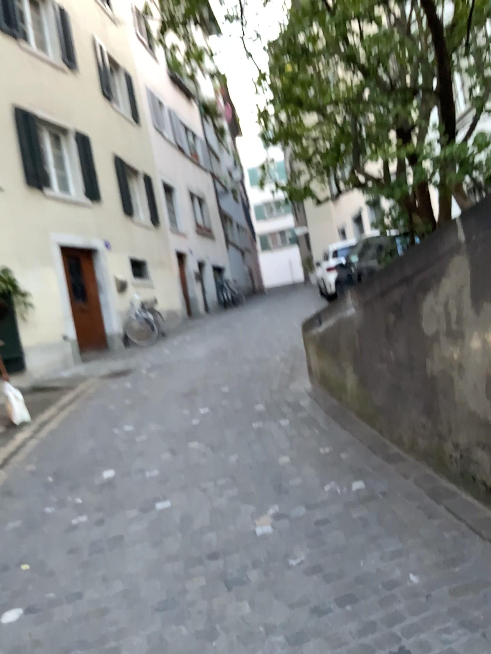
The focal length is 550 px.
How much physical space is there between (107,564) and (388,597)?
4.89 feet

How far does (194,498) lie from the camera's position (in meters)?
3.46

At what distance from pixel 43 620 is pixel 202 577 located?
0.74 metres

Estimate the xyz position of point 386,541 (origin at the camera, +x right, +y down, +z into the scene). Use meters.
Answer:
(0.67, 1.05, 2.59)

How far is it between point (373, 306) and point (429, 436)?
1.06 meters

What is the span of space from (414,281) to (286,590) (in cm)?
182

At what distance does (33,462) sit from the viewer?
4.77 metres

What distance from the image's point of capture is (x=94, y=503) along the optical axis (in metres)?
3.67

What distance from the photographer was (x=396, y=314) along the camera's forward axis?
11.5 ft

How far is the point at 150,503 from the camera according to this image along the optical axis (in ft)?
11.5

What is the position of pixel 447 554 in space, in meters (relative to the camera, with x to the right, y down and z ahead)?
(0.90, 1.03, 2.42)

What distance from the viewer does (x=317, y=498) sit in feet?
10.3

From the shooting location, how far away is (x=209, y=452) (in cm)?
424

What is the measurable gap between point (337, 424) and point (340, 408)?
0.28 metres

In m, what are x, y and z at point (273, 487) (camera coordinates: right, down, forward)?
(0.18, 1.04, 3.40)

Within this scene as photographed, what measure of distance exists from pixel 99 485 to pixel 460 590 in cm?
259

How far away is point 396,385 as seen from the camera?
3600mm

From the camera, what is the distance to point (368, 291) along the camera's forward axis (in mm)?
4062
